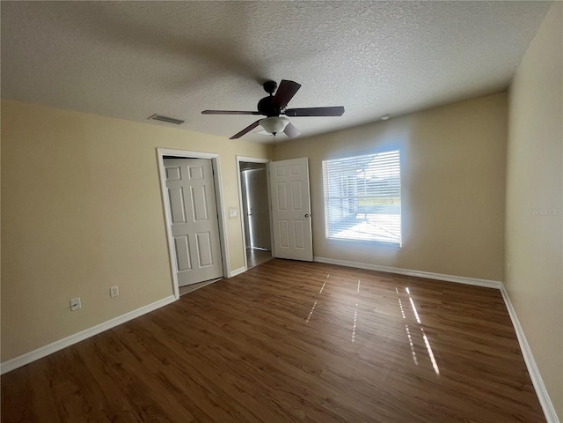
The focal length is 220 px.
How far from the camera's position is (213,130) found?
331cm

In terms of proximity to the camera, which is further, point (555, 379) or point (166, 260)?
point (166, 260)

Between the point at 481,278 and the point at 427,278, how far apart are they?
60 centimetres

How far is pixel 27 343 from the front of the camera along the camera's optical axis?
2020 millimetres

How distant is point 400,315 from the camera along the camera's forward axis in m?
2.37

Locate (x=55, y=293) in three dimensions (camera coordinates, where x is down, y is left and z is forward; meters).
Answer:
(0.80, 2.22, 2.17)

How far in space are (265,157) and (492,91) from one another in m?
3.39

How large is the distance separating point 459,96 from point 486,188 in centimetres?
115

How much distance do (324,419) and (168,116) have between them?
3.18 metres

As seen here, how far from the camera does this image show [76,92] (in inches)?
75.9

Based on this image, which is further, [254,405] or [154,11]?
[254,405]

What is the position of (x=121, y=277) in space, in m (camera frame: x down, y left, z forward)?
(0.77, 1.88, 2.60)

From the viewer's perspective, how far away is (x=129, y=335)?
7.67ft

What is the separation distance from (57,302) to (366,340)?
3.00 meters

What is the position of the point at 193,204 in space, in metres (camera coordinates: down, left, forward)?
(-0.12, 1.38, 3.46)

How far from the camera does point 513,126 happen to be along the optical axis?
225cm

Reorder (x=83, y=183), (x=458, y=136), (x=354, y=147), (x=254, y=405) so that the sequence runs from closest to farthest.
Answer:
(x=254, y=405)
(x=83, y=183)
(x=458, y=136)
(x=354, y=147)

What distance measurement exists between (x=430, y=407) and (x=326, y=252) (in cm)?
285

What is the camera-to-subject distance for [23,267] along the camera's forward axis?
200 cm

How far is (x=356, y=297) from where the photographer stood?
2803 millimetres

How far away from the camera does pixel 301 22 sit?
1.31 metres

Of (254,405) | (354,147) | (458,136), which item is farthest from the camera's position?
(354,147)

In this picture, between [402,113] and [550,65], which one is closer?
[550,65]
